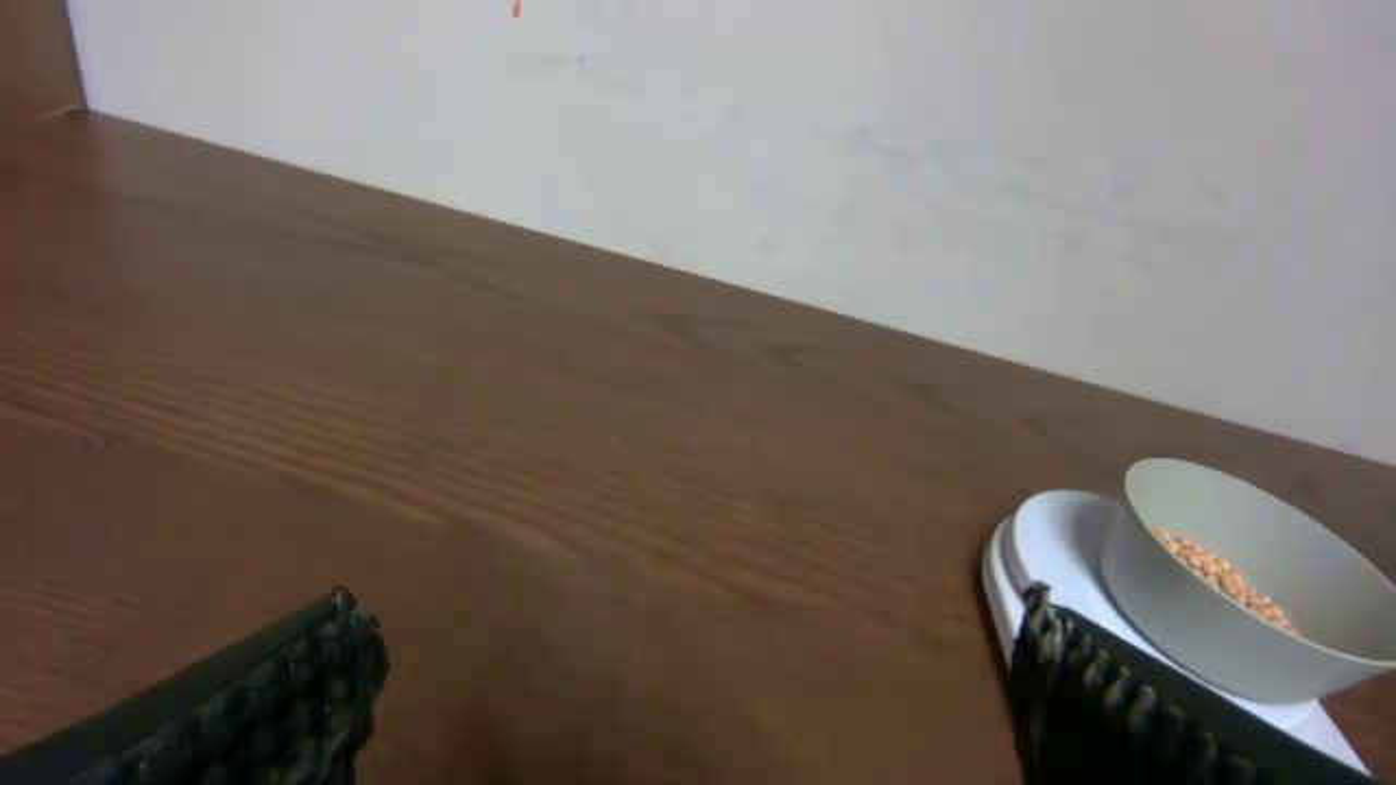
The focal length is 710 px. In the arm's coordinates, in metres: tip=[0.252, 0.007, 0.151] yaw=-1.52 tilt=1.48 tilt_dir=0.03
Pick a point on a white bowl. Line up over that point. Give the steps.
White bowl: at (1255, 572)
Going straight down, the gripper lands: below the image
Offset right in the image ≈ 0.308 m
Offset up in the image ≈ 0.188 m
Image right, in the arm's axes = (cos(yaw), sin(yaw)) = (cos(-1.52), sin(-1.52)) = (0.051, -0.999)
Image up, in the arm's axes = (-sin(yaw), cos(yaw)) = (0.999, 0.051)
Move = offset right × image right + offset up × image up = 0.308 × (0.051, -0.999) + 0.188 × (0.999, 0.051) = (0.204, -0.298) m
Goal = tip + move = (0.252, 0.007) + (0.204, -0.298) = (0.456, -0.291) m
Distance to move = √(0.204² + (-0.298)²) = 0.361 m
Lined up to begin with (within 0.02 m)? 0.361 ≥ 0.02, so no
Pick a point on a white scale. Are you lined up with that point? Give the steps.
White scale: at (1041, 548)
Going straight down, the gripper lands: below the image
Offset right in the image ≈ 0.195 m
Offset up in the image ≈ 0.185 m
Image right, in the arm's axes = (cos(yaw), sin(yaw)) = (cos(-1.52), sin(-1.52)) = (0.051, -0.999)
Image up, in the arm's axes = (-sin(yaw), cos(yaw)) = (0.999, 0.051)
Move = offset right × image right + offset up × image up = 0.195 × (0.051, -0.999) + 0.185 × (0.999, 0.051) = (0.195, -0.185) m
Goal = tip + move = (0.252, 0.007) + (0.195, -0.185) = (0.447, -0.178) m
Distance to move = √(0.195² + (-0.185)²) = 0.269 m
Lined up (within 0.02 m)? 0.269 ≥ 0.02, so no
